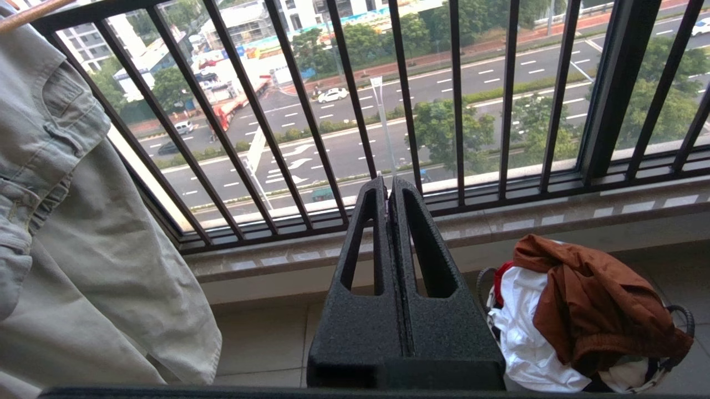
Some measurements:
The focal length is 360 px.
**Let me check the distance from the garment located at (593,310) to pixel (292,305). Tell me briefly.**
Around 0.826 metres.

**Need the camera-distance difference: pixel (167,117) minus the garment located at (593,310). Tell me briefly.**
by 0.279 metres

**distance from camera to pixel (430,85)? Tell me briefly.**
Somewhere near 0.887 metres.

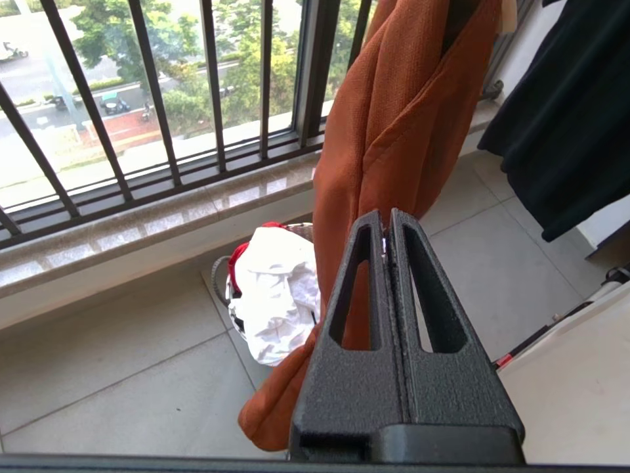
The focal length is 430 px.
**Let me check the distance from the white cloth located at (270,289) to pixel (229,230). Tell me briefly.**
Around 0.330 metres.

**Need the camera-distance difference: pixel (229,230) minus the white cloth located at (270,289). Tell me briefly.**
by 0.271 metres

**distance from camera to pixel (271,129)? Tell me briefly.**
Somewhere near 1.133 metres.

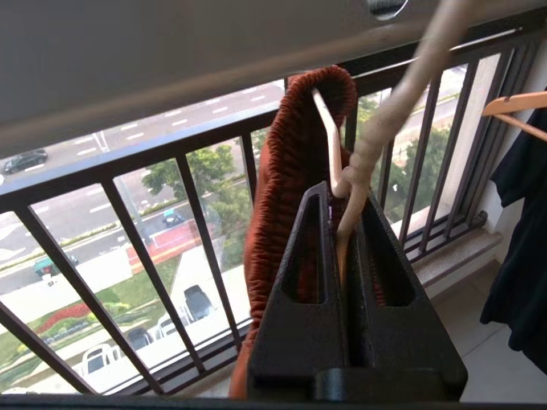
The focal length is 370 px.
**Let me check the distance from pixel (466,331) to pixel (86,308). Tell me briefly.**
Around 1.235 metres.

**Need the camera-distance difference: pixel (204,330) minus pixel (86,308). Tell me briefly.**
by 0.231 metres

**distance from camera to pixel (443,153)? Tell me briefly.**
Somewhere near 1.145 metres.

